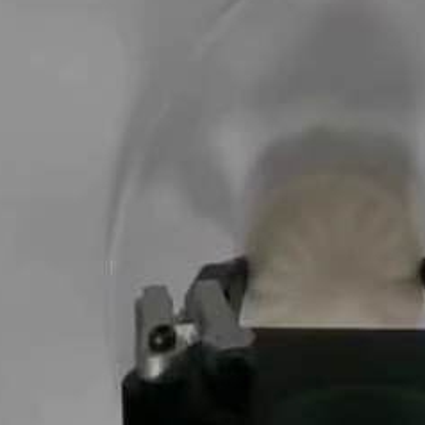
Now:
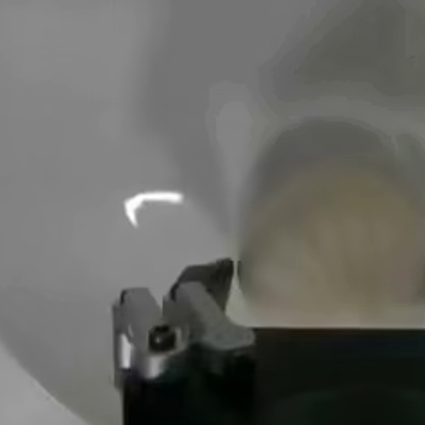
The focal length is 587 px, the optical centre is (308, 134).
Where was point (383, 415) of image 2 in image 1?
on the gripper
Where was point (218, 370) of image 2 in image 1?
on the gripper
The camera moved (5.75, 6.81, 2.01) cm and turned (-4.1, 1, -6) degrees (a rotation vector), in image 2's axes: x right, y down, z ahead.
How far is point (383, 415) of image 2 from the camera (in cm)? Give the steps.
In image 1: it moves with the camera, so can't triangulate
Depth ≈ 12.8 cm
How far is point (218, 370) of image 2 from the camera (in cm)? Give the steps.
In image 1: it moves with the camera, so can't triangulate
Depth ≈ 14.3 cm
